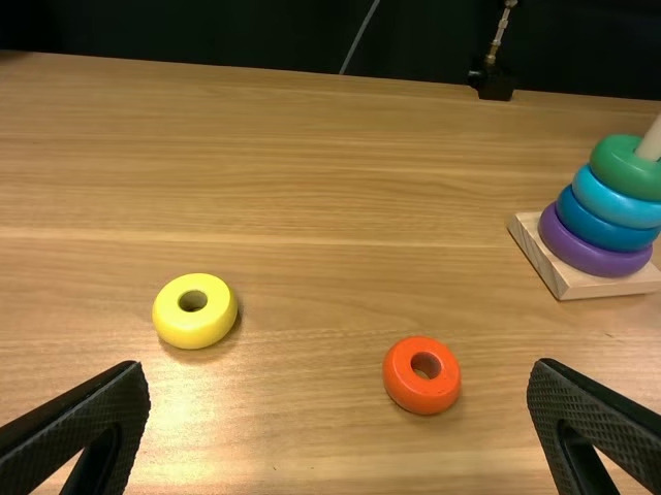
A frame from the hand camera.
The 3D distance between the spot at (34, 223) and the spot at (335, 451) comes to 27cm.
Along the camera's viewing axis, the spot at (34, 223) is 30cm out.
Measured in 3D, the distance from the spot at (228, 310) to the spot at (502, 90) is 50cm.
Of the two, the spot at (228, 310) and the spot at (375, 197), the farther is the spot at (375, 197).
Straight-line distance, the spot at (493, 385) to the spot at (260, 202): 22cm.
